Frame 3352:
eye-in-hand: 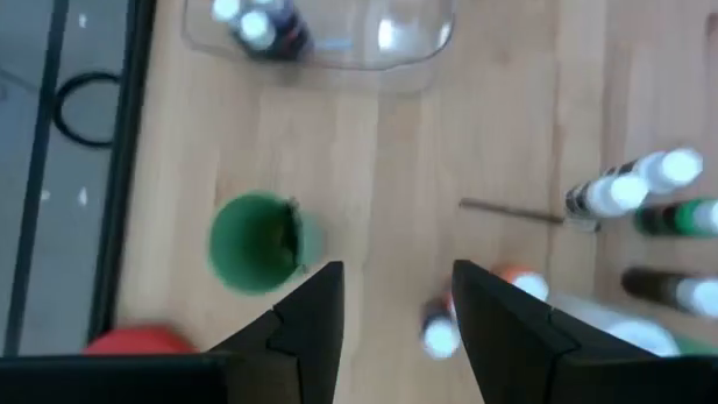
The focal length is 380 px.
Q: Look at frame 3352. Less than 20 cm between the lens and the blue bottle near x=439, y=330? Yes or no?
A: no
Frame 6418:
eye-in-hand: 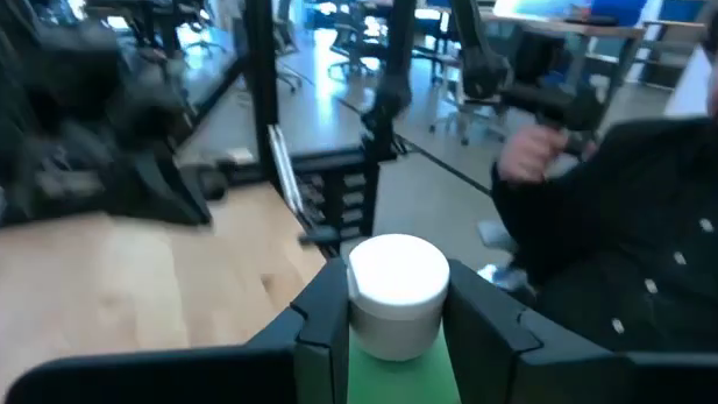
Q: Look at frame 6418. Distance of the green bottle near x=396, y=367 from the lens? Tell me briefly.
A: The estimated depth of the green bottle near x=396, y=367 from the camera is 9.7 cm.
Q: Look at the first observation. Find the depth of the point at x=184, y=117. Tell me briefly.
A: The point at x=184, y=117 lies at roughly 45.7 cm from the camera.
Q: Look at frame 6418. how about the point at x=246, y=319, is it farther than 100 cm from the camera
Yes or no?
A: no
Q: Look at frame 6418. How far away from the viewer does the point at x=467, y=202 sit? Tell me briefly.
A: Measured from the camera, the point at x=467, y=202 is 238.9 cm away.
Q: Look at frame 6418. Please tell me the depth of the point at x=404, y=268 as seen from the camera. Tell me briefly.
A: The distance between the lens and the point at x=404, y=268 is 9.4 cm.
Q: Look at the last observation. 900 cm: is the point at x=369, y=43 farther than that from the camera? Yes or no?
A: no
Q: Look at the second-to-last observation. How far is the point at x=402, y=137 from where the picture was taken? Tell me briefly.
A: The point at x=402, y=137 appears at a camera distance of 41.6 cm.
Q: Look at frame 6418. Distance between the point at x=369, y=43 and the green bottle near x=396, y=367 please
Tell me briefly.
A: distance from the point at x=369, y=43 to the green bottle near x=396, y=367 is roughly 522.6 cm
